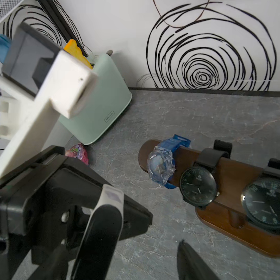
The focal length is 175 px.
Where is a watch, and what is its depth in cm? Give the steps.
Location: (96, 245)
Edge pixels: (82, 239), (114, 249)
Apparent size = sqrt((114 - 82)^2 + (249 - 239)^2) = 34 px
Real size ≈ 1.8 cm
Distance from the camera = focal length * real size / apparent size = 175 * 1.8 / 34 = 9.3 cm
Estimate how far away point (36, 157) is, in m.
0.135
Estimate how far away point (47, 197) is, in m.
0.112
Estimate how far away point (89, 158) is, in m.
0.546
